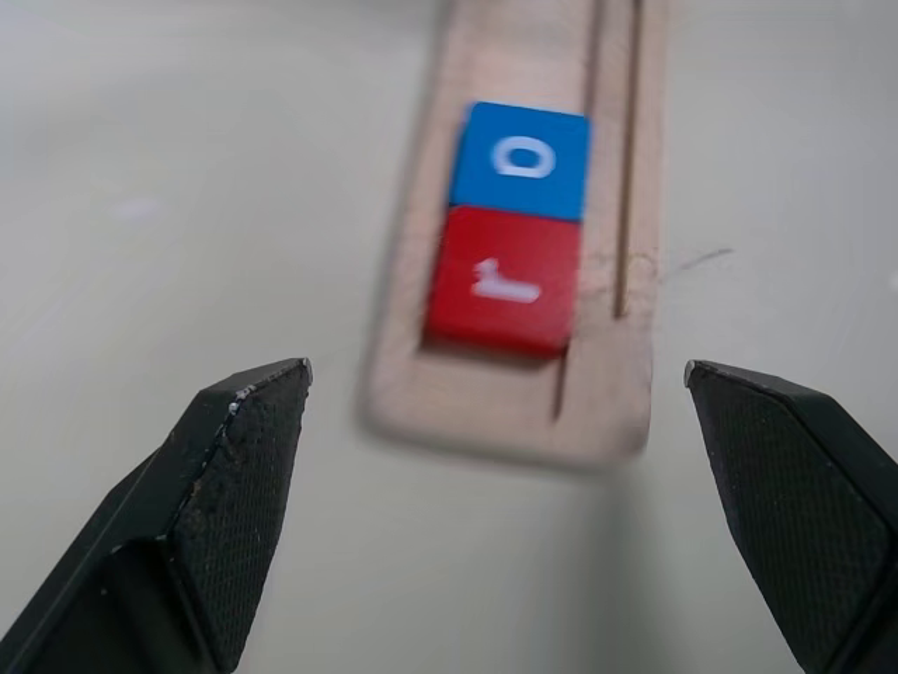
Question: Considering only horizontal position, should the long pale wooden tray at pixel (587, 56) be moved right or left to be centred in the frame?
A: right
B: left
Answer: B

Question: In camera-relative terms, what left/right, up/down and forward/back movement carries the long pale wooden tray at pixel (587, 56) to the position of the blue block at pixel (522, 155)?
A: left by 2 cm, down by 3 cm and back by 2 cm
B: left by 2 cm, up by 3 cm and back by 2 cm
Answer: A

Question: Is the width of the blue block at pixel (522, 155) larger than 4 cm?
A: Yes
B: No
Answer: B

